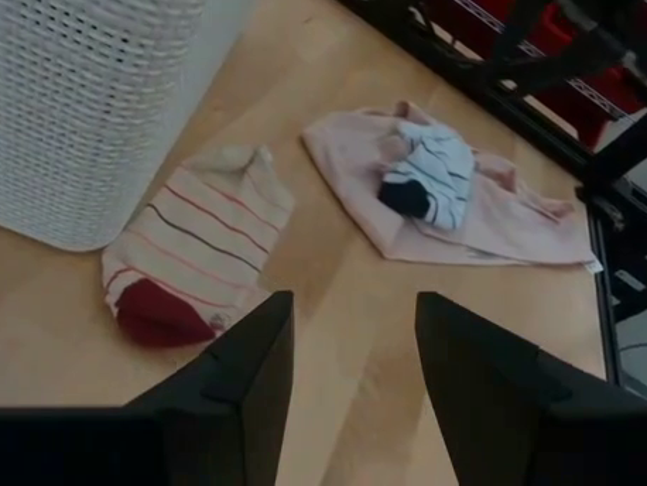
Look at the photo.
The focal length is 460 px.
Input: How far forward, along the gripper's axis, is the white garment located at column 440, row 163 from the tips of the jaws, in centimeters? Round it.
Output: 32 centimeters.
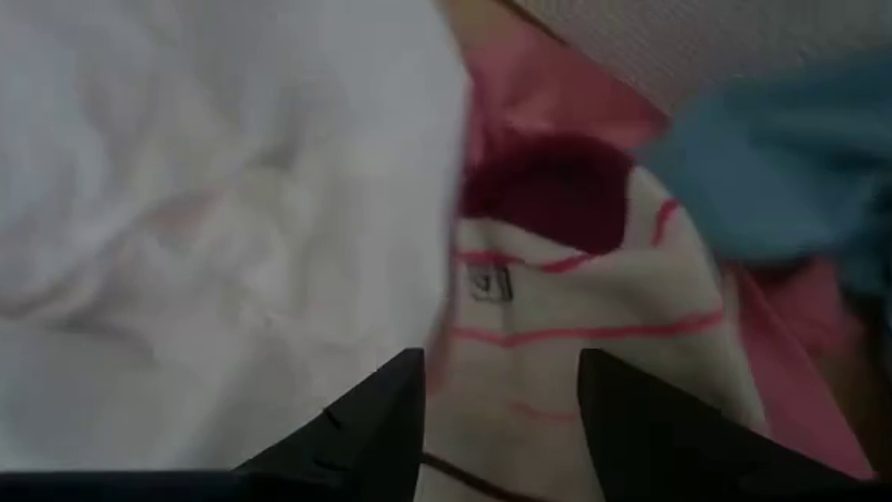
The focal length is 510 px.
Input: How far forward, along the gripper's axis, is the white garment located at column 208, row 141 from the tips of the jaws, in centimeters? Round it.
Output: 5 centimeters.
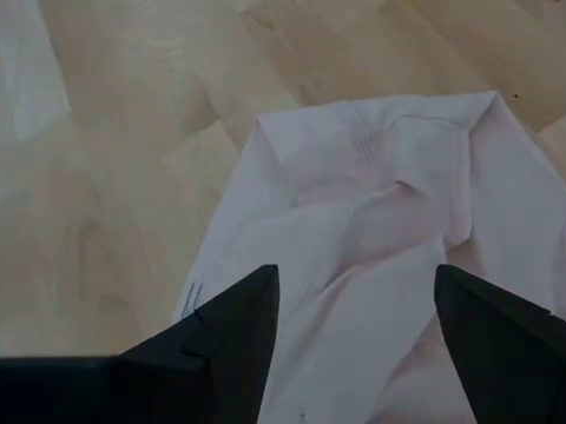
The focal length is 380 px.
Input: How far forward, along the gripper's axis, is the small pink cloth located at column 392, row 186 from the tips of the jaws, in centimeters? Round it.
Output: 8 centimeters.
